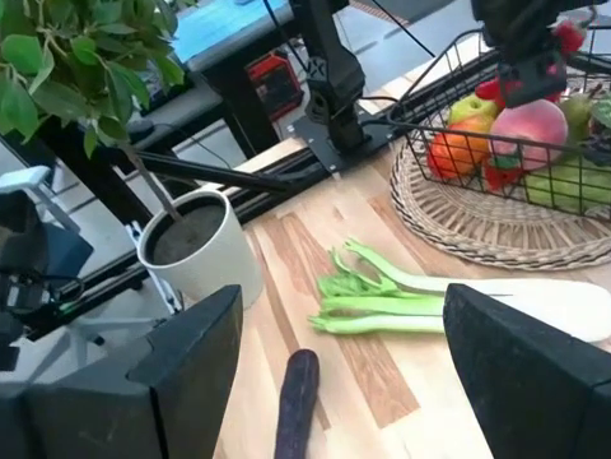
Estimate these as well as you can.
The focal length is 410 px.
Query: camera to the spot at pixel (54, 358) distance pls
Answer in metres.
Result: 1.989
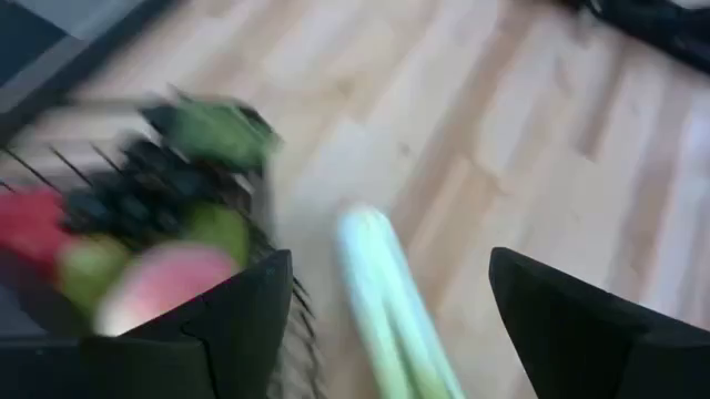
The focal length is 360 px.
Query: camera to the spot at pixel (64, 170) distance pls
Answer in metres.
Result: 0.323
